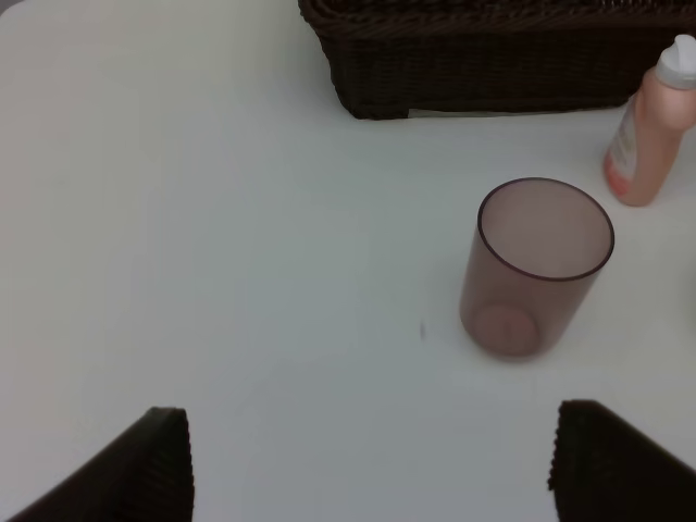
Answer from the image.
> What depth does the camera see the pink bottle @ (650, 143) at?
Depth: 17.1 inches.
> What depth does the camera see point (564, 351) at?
Depth: 16.1 inches.
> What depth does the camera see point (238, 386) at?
Depth: 15.4 inches.
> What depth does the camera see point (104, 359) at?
Depth: 15.8 inches.
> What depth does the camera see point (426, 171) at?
Depth: 19.6 inches.
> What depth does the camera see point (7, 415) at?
Depth: 14.9 inches.
